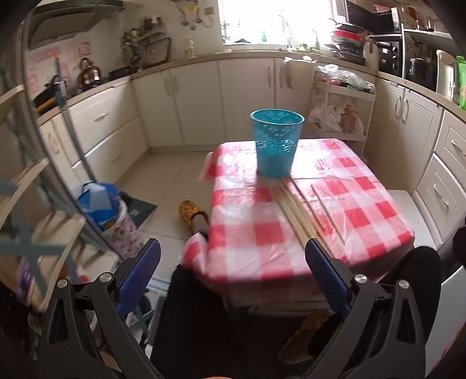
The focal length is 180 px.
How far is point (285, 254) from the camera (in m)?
0.30
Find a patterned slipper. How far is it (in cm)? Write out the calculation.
Position in the image: (188, 209)
Endpoints: (183, 221), (200, 208)
Size in pixels = √((200 - 183)² + (221 - 208)²) = 21 px
Actual size ≈ 11.1 cm
Distance from the camera = focal length · actual size / size in pixels = 180 · 11.1 / 21 = 95.1 cm
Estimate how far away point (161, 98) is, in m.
1.20
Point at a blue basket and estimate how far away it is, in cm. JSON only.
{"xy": [277, 128], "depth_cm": 37.6}
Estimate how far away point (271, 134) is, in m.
0.39
